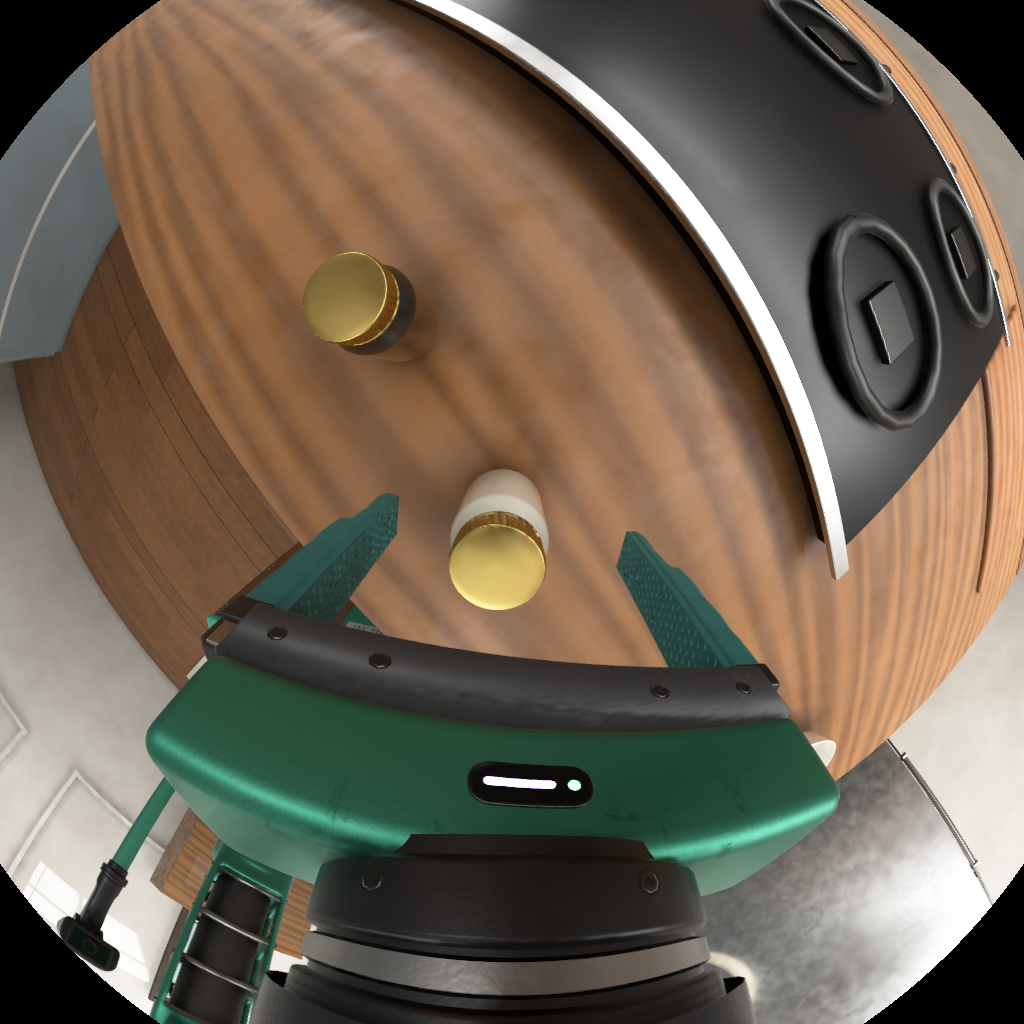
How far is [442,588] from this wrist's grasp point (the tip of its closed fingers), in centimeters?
11.5

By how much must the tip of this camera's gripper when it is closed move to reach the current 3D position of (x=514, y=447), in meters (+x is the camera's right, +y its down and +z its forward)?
(0.002, -0.057, 0.050)

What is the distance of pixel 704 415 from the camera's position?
0.25m

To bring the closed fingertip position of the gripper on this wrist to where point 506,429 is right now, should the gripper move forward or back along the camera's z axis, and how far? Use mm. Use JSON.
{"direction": "forward", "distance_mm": 46}

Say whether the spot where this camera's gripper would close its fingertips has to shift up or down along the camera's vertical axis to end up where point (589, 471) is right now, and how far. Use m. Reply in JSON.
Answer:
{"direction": "up", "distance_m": 0.041}

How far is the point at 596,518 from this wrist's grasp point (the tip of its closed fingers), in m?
0.09

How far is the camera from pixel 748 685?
0.07 meters

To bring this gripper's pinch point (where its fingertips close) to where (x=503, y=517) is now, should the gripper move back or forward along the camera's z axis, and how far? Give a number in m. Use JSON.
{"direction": "back", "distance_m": 0.029}

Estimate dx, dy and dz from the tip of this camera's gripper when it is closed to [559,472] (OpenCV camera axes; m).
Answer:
(0.034, -0.040, 0.056)

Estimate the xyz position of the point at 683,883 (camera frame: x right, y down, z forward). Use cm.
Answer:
(2.3, 4.9, 2.8)

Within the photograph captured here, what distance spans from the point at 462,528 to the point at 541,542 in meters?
0.04

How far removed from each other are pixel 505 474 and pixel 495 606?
94 millimetres

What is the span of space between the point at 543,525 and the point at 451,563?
5.6cm

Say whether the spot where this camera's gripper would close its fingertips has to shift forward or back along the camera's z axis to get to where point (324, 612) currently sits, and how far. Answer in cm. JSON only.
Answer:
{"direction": "back", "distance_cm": 9.4}

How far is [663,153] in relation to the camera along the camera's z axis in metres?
0.15

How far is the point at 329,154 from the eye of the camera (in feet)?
0.58

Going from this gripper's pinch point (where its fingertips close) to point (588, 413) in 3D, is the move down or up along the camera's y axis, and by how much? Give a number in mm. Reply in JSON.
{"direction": "up", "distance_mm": 80}

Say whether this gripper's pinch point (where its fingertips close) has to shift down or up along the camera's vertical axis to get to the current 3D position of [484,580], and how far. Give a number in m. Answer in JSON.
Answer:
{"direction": "down", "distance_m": 0.022}

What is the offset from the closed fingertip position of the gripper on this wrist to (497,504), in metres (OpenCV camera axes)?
(-0.007, -0.016, -0.013)

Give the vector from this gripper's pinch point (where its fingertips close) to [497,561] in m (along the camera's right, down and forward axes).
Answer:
(-0.006, 0.012, -0.032)
